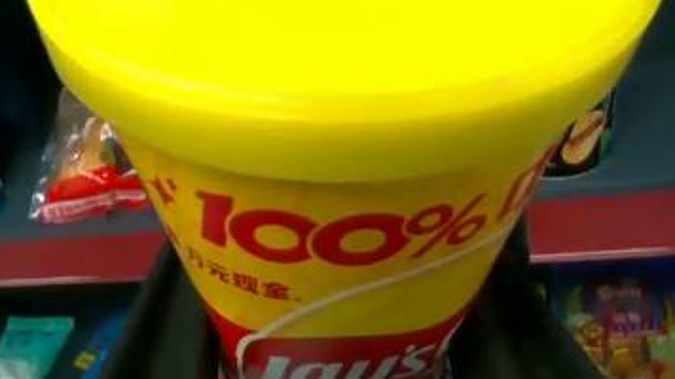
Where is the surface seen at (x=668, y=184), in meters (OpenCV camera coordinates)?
(0.193, -0.001, 0.379)

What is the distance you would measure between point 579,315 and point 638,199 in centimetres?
41.2

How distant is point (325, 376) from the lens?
0.084 m

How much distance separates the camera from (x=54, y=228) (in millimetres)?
514

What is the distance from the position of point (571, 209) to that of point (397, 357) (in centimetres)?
33.7

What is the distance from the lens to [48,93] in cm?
68.9

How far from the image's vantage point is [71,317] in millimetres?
996

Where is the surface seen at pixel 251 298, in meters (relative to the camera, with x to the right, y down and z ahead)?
(-0.010, 0.013, 0.072)

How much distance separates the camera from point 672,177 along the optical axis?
381mm

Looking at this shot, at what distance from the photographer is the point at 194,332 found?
0.279 ft

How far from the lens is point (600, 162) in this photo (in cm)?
40.4

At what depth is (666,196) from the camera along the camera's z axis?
37.8 cm

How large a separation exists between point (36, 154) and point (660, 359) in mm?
710

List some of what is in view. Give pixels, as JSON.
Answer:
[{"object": "chip can", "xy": [338, 116]}]
